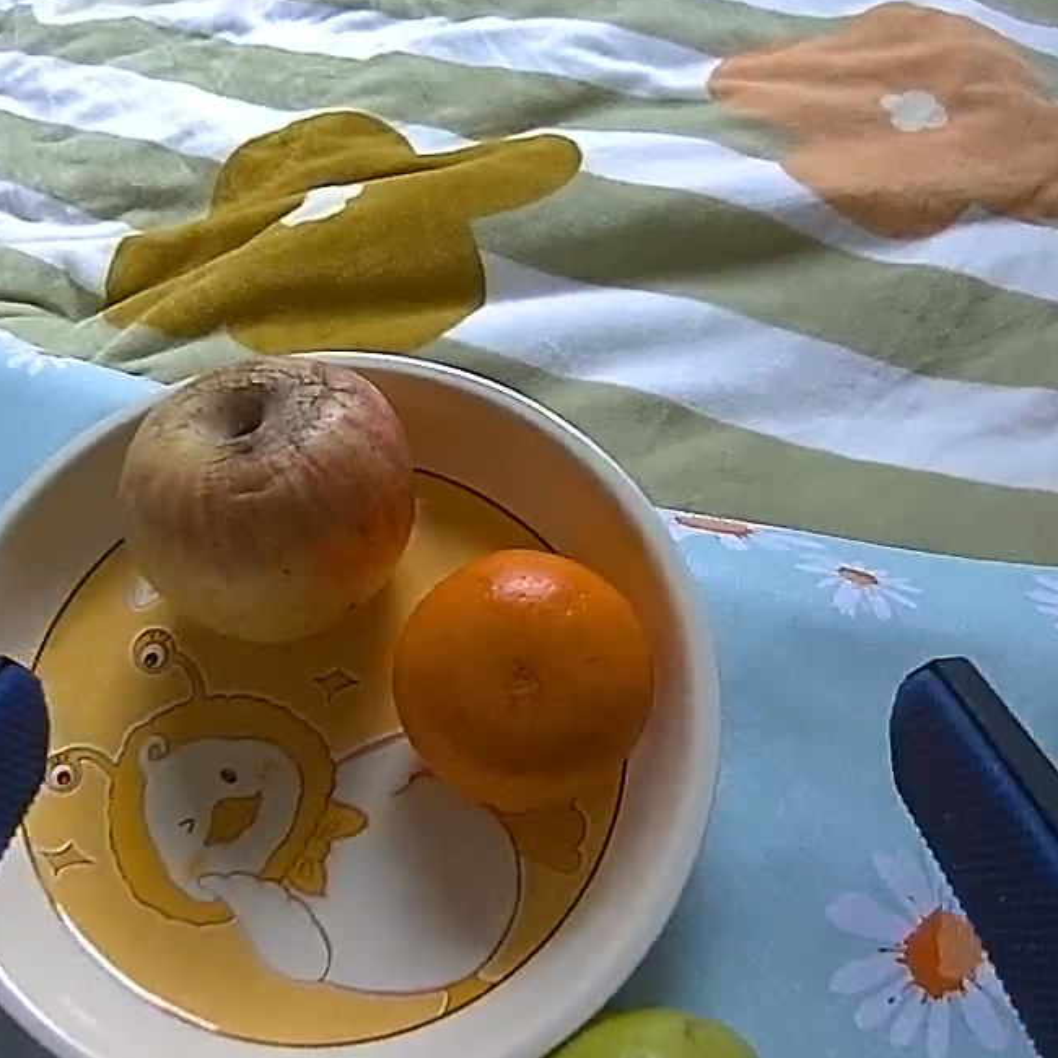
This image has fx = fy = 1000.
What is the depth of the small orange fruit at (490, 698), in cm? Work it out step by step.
Real span ≈ 5.7 cm
Opposite edges: (413, 748), (632, 607)
Span in pixels = √((632 - 413)² + (748 - 607)²) = 260 px
Distance from the camera = focal length × real span / span in pixels = 1000 × 5.7 / 260 = 21.9 cm
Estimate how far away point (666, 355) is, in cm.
53.3
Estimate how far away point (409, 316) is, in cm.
56.0
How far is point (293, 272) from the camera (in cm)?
57.9
